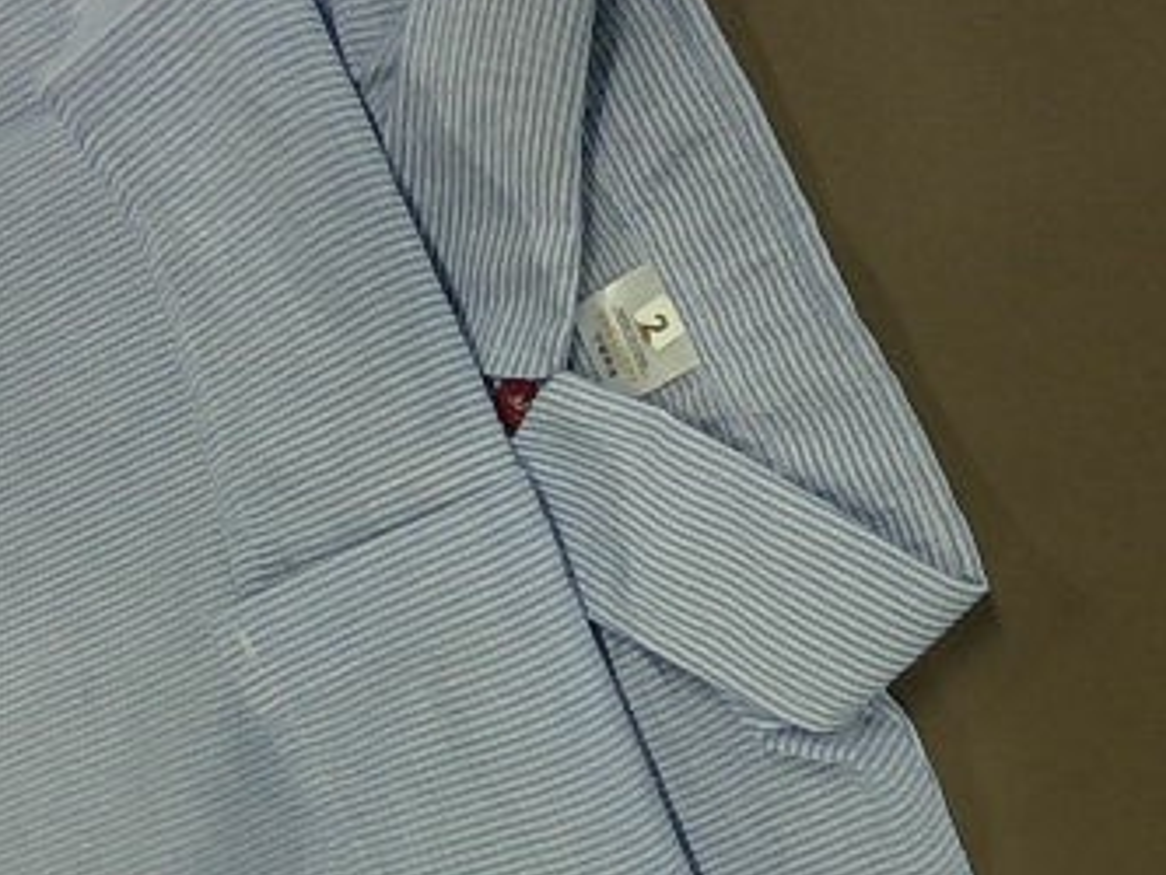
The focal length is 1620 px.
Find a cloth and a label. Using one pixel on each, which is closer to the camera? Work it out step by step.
Cloth: at (358, 845), depth ≈ 37.2 cm
Label: at (632, 330), depth ≈ 33.6 cm
Comparison: 33.6 < 37.2
Closer to the camera: label
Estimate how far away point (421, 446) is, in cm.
34.4
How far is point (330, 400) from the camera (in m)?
0.35
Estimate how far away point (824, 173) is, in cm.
33.7
